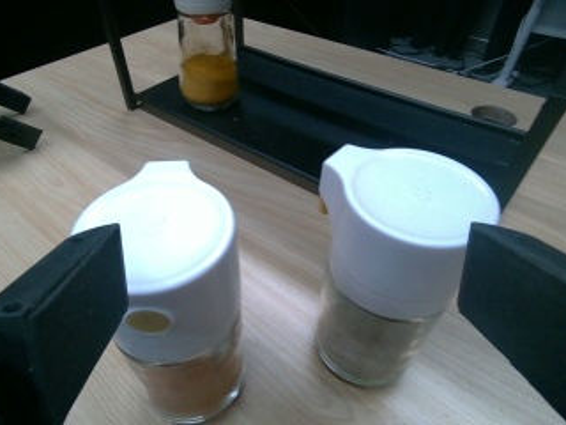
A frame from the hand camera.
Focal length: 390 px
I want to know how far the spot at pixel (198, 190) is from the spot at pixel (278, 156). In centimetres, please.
It's about 22.4 cm.
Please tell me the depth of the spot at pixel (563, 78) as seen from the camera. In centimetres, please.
21.2 cm.
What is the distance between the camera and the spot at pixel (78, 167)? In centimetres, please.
That's 36.5 cm.
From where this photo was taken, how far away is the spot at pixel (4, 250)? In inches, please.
11.2 in, roughly.
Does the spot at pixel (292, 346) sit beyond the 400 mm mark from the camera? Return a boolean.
False
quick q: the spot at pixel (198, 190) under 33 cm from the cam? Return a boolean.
True
